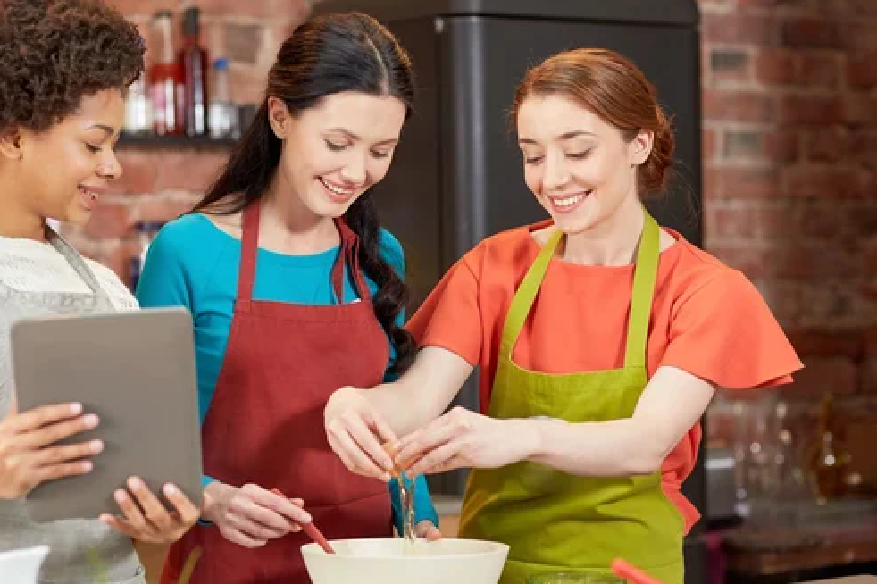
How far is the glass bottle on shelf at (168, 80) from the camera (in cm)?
367.6
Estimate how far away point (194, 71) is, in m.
3.68
